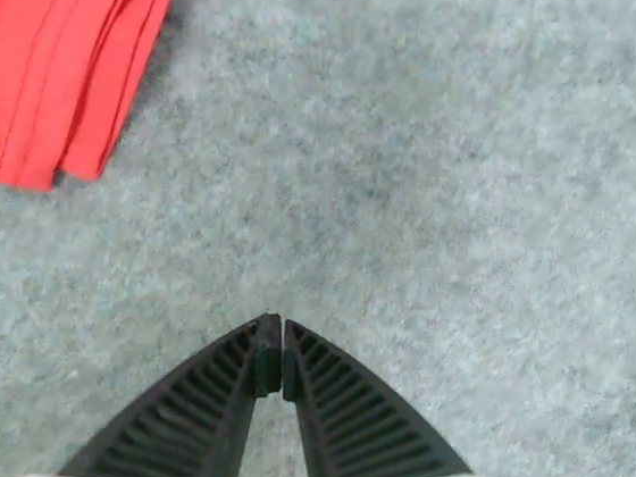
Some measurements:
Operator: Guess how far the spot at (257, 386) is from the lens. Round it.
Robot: roughly 12 centimeters
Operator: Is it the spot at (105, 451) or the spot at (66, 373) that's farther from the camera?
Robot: the spot at (66, 373)
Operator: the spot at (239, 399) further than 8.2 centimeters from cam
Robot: yes
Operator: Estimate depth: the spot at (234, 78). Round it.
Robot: roughly 21 centimeters
